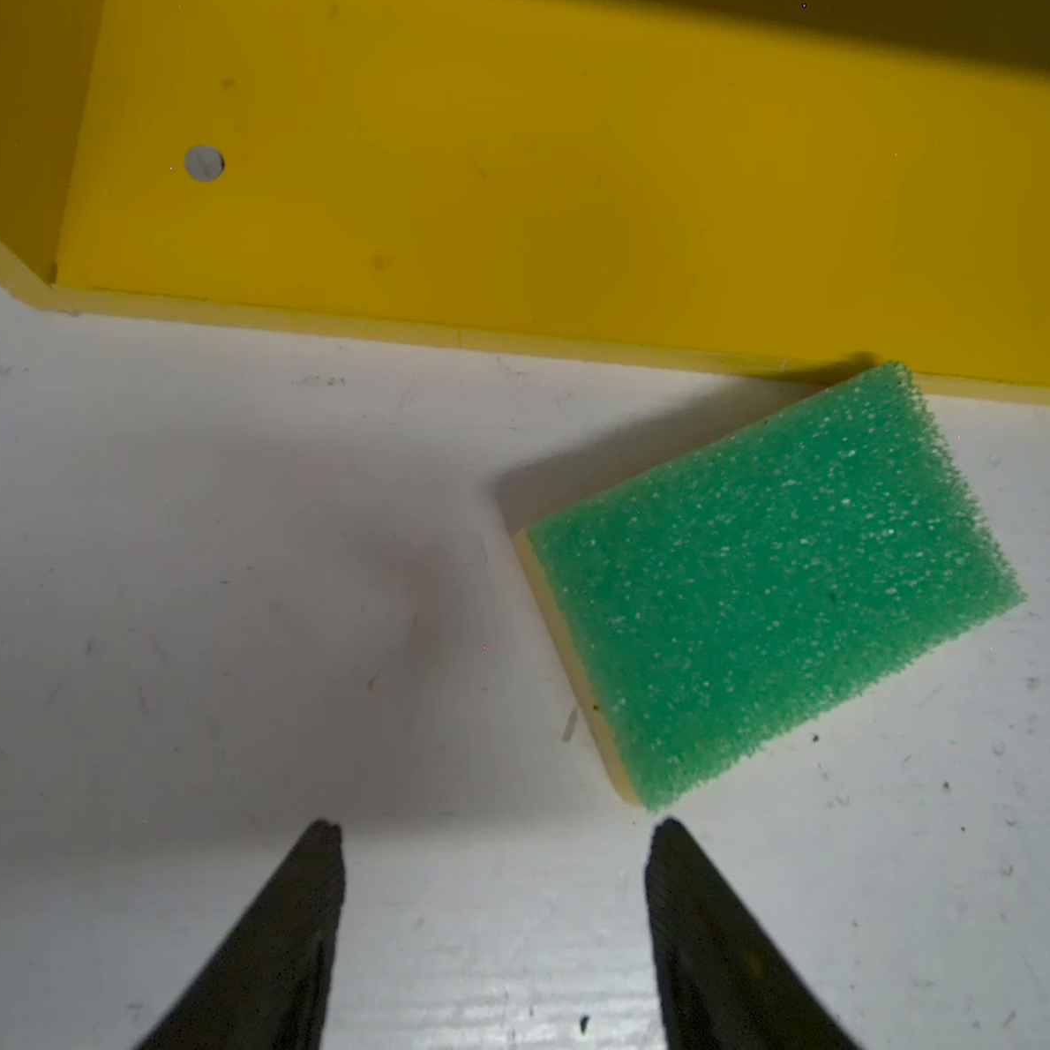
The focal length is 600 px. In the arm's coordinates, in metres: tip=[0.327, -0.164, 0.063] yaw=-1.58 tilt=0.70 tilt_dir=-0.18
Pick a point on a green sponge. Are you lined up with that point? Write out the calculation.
Green sponge: pixel (765, 579)
Going straight down, the gripper lands at: (454, 779)
Error right in the image ~ 0.074 m
Error up in the image ~ 0.045 m
Image right, in the arm's axes = (cos(yaw), sin(yaw)) = (cos(-1.58), sin(-1.58)) = (-0.009, -1.000)
Image up, in the arm's axes = (-sin(yaw), cos(yaw)) = (1.000, -0.009)
Move = error right * image right + error up * image up = 0.074 * (-0.009, -1.000) + 0.045 * (1.000, -0.009) = (0.044, -0.074) m
New position = tip + move = (0.327, -0.164) + (0.044, -0.074) = (0.371, -0.238) m
Length of the move = sqrt(0.044**2 + (-0.074)**2) = 0.086 m
Lined up (within 0.02 m)? 0.086 >= 0.02, so no
